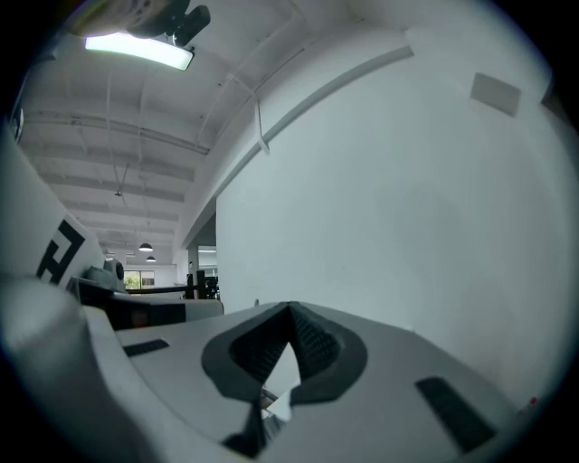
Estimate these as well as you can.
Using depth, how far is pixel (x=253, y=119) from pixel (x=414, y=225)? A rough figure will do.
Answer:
They're about 154cm apart.
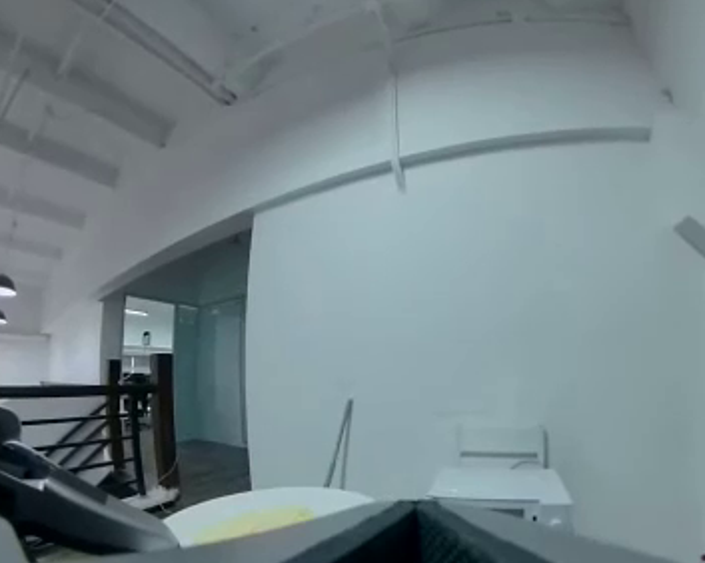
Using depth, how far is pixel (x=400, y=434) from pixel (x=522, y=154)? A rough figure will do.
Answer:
They're about 140cm apart.
